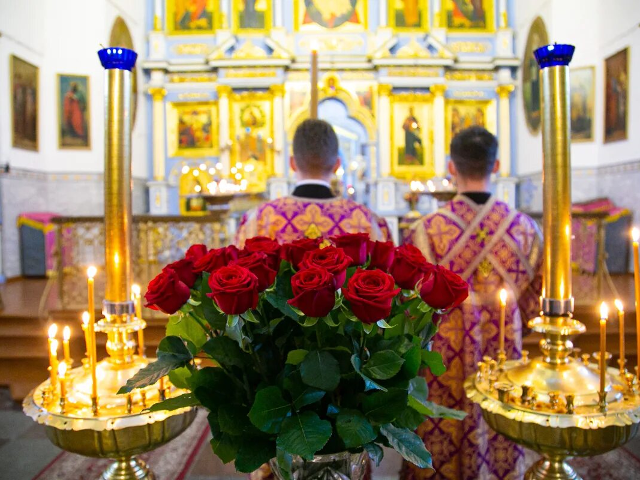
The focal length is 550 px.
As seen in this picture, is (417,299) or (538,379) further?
(538,379)

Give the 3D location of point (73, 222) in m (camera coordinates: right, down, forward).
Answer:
(-2.53, -0.18, 5.61)

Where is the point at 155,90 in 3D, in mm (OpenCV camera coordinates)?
(-3836, -3478, 12722)

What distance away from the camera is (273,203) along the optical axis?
2.46 meters

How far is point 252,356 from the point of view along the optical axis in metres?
0.88

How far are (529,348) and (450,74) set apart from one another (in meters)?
9.51

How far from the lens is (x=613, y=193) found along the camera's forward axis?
363 inches

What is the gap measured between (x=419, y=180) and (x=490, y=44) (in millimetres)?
3761

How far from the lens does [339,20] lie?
43.3ft

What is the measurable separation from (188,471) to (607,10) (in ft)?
31.7

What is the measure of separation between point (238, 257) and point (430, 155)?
1239 centimetres

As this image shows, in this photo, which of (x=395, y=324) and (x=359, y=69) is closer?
(x=395, y=324)

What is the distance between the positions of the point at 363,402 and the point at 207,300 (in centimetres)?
29

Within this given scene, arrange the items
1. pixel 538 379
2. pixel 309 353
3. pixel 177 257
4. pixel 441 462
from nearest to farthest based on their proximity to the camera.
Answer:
pixel 309 353
pixel 538 379
pixel 441 462
pixel 177 257

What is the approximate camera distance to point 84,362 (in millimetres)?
1336

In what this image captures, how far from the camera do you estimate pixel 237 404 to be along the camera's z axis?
2.85 feet

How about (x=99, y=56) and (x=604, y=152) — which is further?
(x=604, y=152)

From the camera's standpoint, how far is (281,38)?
12.9 meters

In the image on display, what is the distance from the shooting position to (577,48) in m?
9.77

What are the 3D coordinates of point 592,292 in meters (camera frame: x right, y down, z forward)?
(3.08, 0.59, 6.27)

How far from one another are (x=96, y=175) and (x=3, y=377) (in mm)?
7065

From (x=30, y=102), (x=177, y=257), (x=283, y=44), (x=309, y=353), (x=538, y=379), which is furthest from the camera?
(x=283, y=44)

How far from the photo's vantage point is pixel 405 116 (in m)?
12.8
